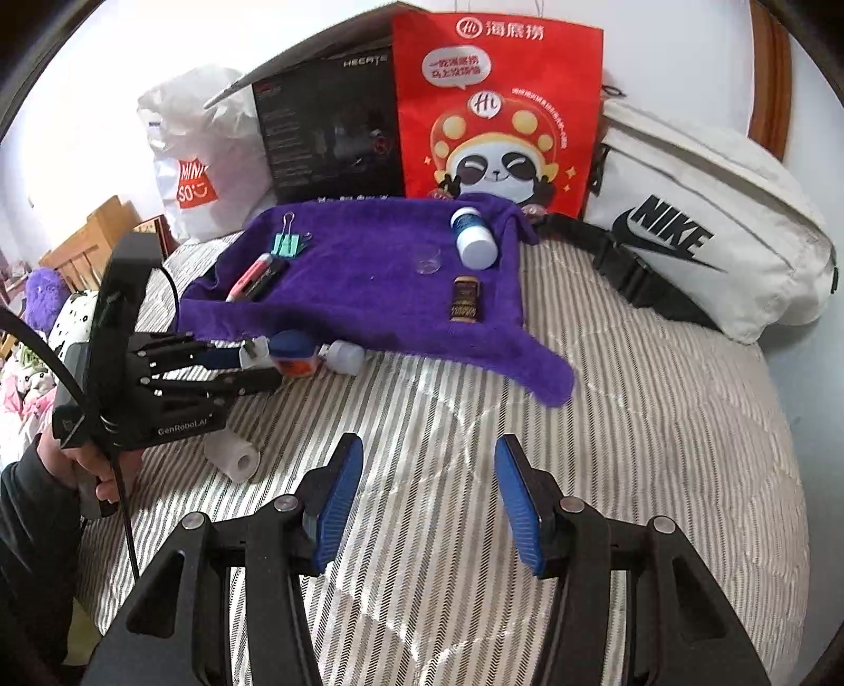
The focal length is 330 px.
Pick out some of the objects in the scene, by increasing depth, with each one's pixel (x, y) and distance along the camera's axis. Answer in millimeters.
small black gold bottle: [465, 302]; 265 mm
white pill bottle: [477, 247]; 289 mm
purple towel: [374, 274]; 314 mm
black cardboard box: [329, 126]; 330 mm
red marker pen: [263, 263]; 332 mm

